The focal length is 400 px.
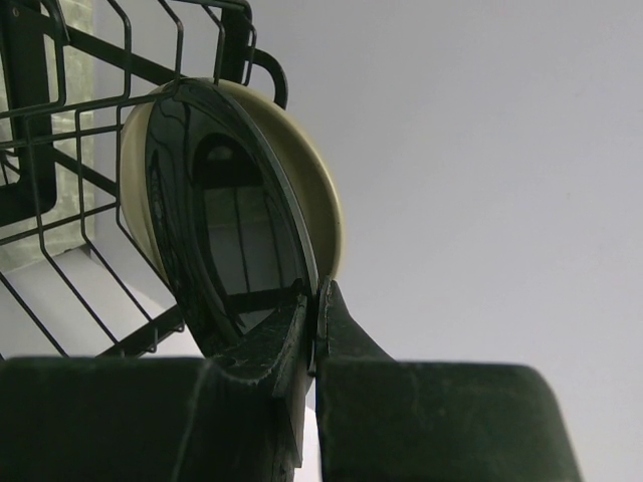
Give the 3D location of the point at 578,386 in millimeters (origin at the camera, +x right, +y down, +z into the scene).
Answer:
(189, 112, 297)

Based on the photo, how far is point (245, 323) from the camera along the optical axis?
19.4cm

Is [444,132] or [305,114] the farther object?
[305,114]

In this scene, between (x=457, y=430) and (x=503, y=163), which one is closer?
(x=457, y=430)

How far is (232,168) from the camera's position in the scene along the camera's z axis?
166 mm

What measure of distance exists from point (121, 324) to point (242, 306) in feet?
1.068

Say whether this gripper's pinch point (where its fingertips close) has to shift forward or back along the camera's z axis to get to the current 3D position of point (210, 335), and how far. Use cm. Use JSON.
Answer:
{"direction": "forward", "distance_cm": 5.9}

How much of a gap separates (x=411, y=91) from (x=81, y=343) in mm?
407

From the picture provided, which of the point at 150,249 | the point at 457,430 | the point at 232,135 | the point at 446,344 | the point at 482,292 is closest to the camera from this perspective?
the point at 457,430

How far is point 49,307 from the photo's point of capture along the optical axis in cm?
43.4

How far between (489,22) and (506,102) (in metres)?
0.049

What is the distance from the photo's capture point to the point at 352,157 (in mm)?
307

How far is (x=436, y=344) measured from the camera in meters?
0.336

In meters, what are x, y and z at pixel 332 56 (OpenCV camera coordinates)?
(0.002, -0.133, 0.286)

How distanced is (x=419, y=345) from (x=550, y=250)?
0.439ft

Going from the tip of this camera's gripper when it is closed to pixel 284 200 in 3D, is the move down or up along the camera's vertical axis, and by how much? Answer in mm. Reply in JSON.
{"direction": "up", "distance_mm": 33}

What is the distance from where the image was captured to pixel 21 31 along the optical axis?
27.7cm

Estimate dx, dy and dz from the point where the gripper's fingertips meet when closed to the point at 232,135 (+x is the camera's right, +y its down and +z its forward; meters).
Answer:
(-0.033, -0.059, 0.005)

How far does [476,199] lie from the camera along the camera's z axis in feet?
0.917

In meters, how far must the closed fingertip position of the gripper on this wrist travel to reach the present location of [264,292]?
0.040

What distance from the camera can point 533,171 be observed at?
0.258 m

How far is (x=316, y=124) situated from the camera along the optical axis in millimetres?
310

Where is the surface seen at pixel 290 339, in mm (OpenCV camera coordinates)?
(-9, 22, 88)

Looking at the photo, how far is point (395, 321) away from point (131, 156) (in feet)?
0.794

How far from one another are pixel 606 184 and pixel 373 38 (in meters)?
0.178

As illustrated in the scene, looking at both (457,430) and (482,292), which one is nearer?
(457,430)

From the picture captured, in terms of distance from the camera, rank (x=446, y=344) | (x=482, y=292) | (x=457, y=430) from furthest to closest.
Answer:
1. (x=446, y=344)
2. (x=482, y=292)
3. (x=457, y=430)
